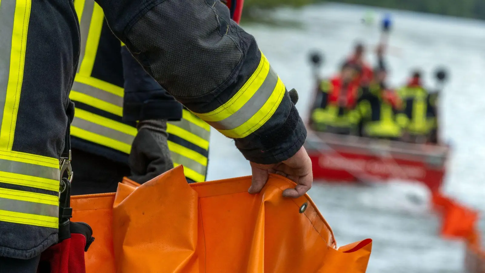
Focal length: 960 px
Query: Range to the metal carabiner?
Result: about 208 centimetres
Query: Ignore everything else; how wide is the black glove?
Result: about 11 centimetres
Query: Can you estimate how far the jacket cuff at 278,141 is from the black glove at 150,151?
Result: about 54 centimetres
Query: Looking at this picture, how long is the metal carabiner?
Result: about 9 centimetres
